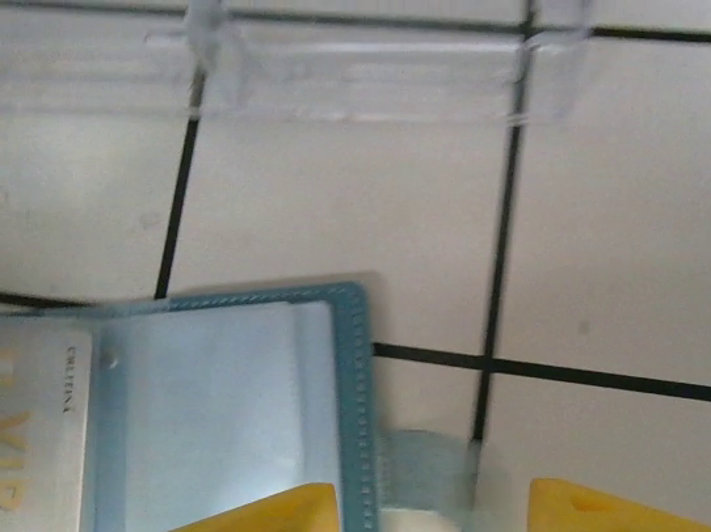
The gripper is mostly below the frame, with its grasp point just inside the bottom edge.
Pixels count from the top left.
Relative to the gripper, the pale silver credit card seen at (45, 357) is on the left.
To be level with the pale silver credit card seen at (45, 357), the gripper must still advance 6 centimetres.
